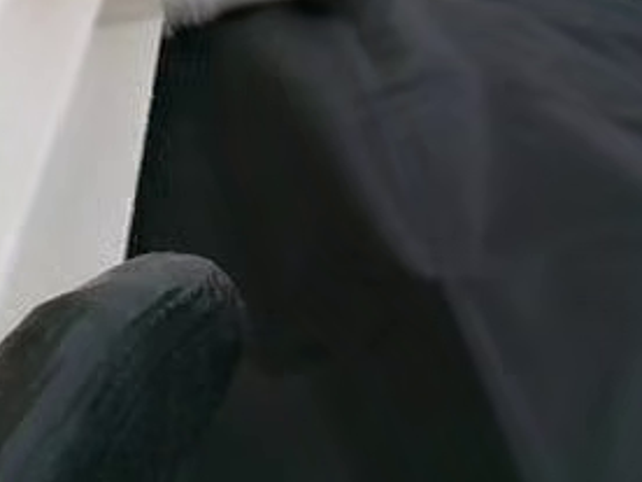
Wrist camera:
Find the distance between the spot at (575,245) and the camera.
Its depth is about 25.7 cm.

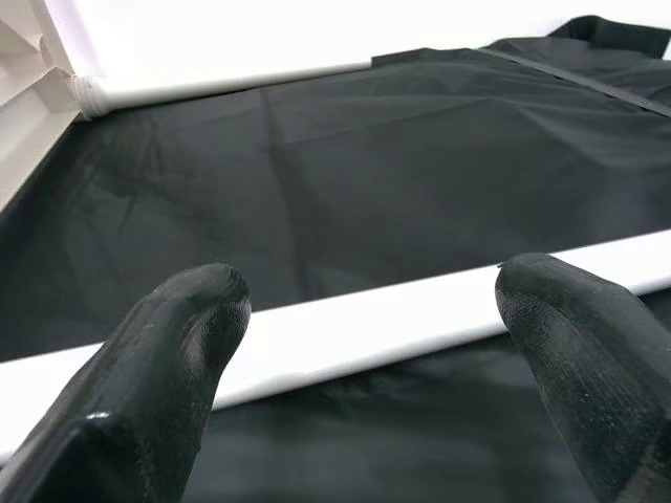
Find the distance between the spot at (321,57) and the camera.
Its depth is about 60.7 cm.

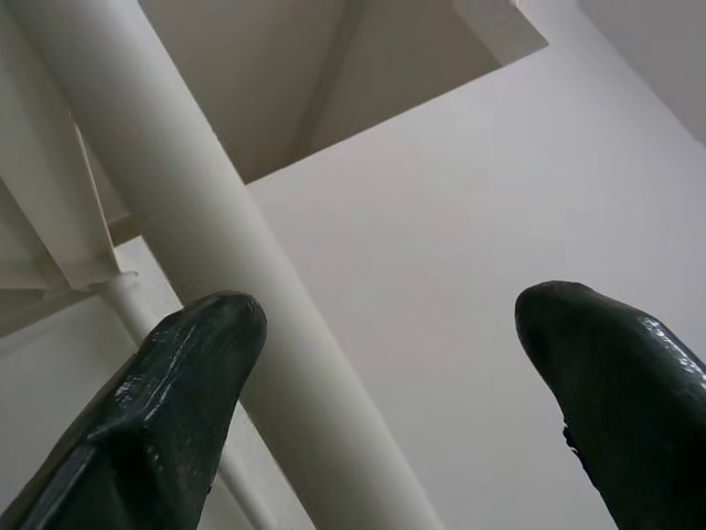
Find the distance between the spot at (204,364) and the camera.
Its depth is about 6.9 cm.

